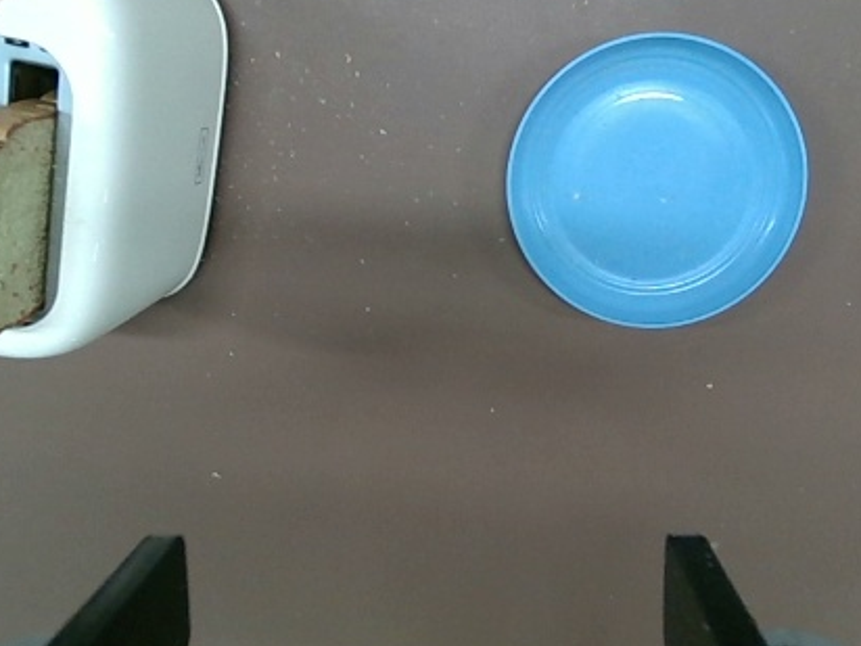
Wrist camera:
**to reach the blue plate @ (655, 185) do the jaws go right? Answer yes or no.**
yes

**In gripper-forward terms, how far away is the blue plate @ (655, 185) from the tips? Answer in a sentence.**
Along the tool axis, the blue plate @ (655, 185) sits beyond the tool tip by 398 millimeters.

**In the wrist camera, up or down from the end effector centerline, how far is the blue plate @ (655, 185)? Answer in a sentence.**
In the gripper frame, the blue plate @ (655, 185)'s up/down displacement from the approach line is 69 millimeters up.

